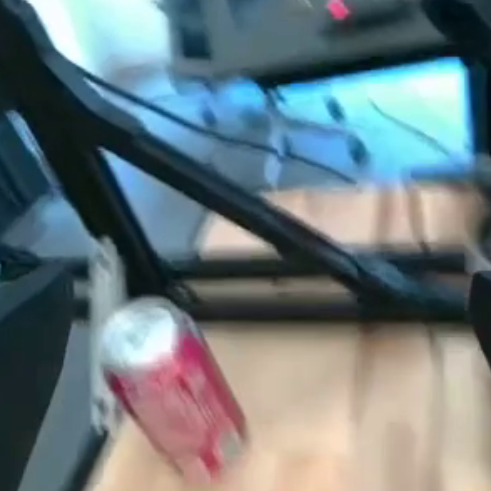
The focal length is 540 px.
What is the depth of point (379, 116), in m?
2.324
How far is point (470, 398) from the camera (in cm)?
31.8
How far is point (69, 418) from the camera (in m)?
0.454
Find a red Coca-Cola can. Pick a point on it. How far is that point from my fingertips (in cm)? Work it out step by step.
Where the fingertips would meet: at (284, 287), depth ≈ 10.9 cm
Red Coca-Cola can: at (166, 381), depth ≈ 31.9 cm
Forward = object depth − fingertip depth = 31.9 − 10.9 = 21.0 cm
Right of the fingertips ≈ -4.9 cm
Down from the fingertips ≈ 9.2 cm
Distance = √(forward² + right² + down²) = √(21.0² + (-4.9)² + 9.2²) = 23.4 cm
